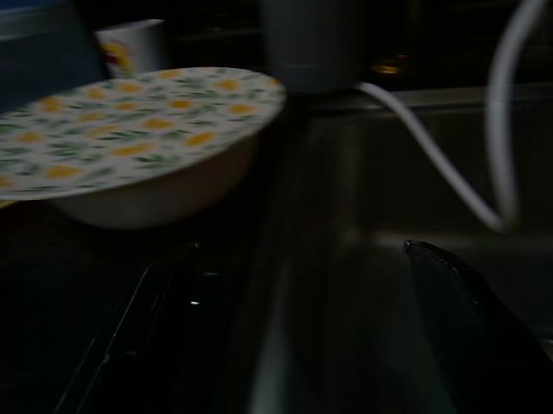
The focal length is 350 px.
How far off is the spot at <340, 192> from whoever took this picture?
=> ~39.4 centimetres
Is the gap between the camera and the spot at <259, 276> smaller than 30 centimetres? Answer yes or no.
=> Yes
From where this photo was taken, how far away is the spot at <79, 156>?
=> ~21.2 centimetres
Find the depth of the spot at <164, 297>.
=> ~7.6 centimetres
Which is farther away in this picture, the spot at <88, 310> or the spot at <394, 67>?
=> The spot at <394, 67>
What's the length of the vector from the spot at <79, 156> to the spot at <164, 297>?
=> ~17.4 centimetres
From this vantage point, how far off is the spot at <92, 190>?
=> ~15.2 centimetres
